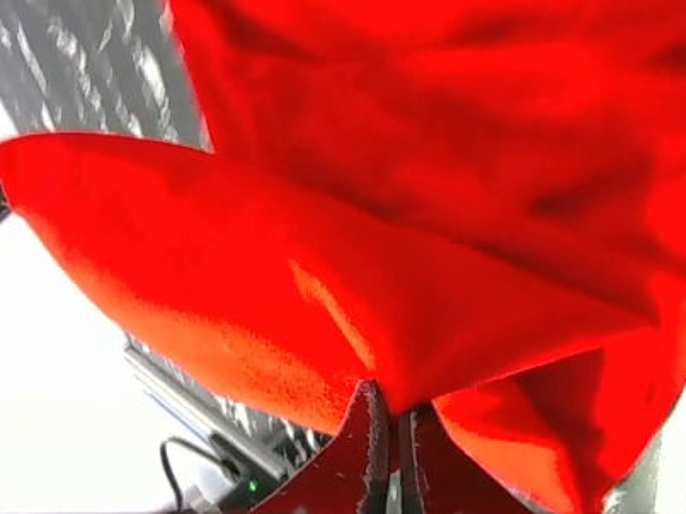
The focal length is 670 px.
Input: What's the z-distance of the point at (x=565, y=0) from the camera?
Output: about 17.7 cm
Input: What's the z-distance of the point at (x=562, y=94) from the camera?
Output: about 18.8 cm
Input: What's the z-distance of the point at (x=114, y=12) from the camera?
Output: about 38.5 cm
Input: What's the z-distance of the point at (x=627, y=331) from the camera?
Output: about 19.0 cm
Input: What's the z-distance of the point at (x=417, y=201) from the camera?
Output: about 22.6 cm
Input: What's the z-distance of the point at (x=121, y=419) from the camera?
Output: about 90.0 cm
